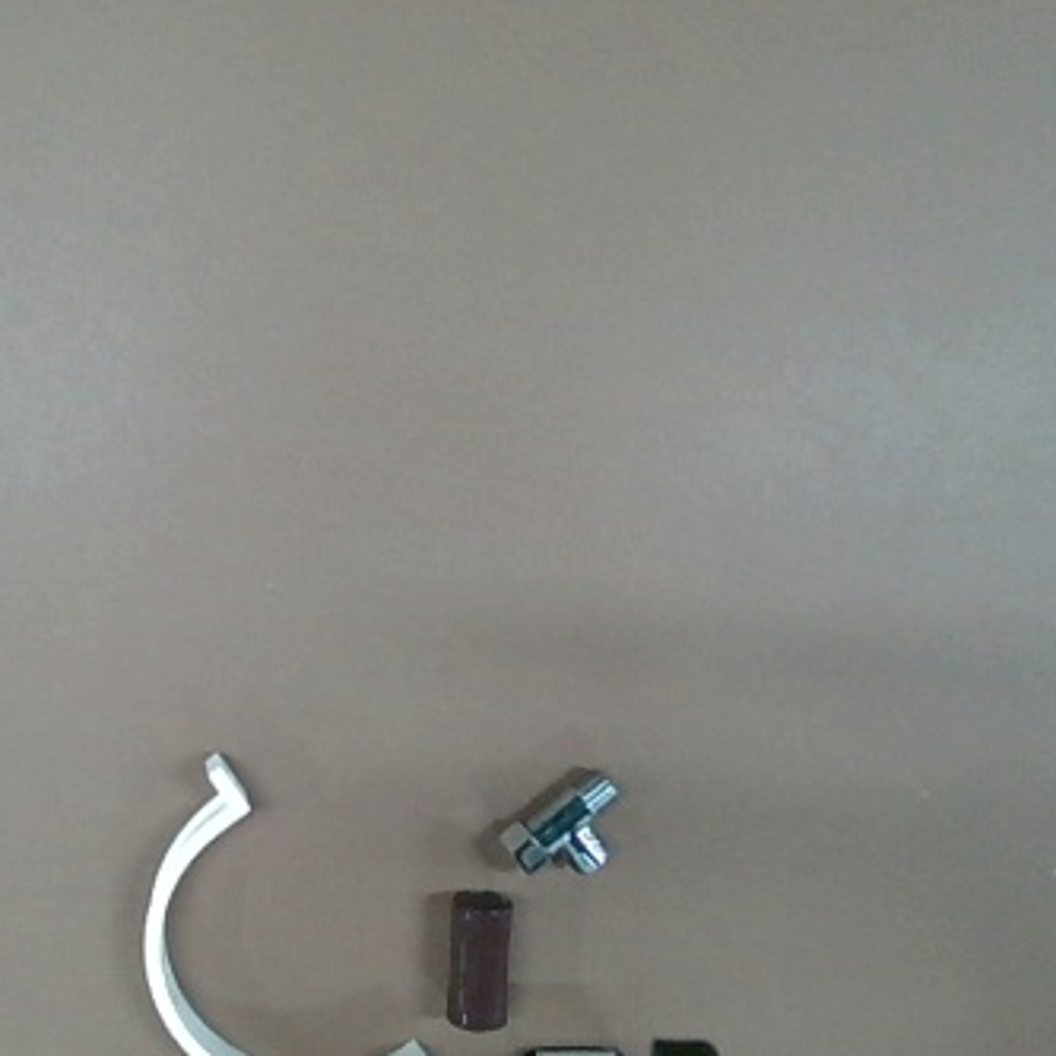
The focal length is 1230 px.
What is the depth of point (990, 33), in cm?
56.7
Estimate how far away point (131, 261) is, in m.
0.547
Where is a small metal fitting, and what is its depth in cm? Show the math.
Location: (556, 835)
Opposite edges: (525, 870), (621, 792)
Size in pixels = sqrt((621 - 525)^2 + (870 - 792)^2) = 124 px
Physical size: about 5.9 cm
Depth = focal length * physical size / size in pixels = 1230 * 5.9 / 124 = 58.5 cm
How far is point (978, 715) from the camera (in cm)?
61.2
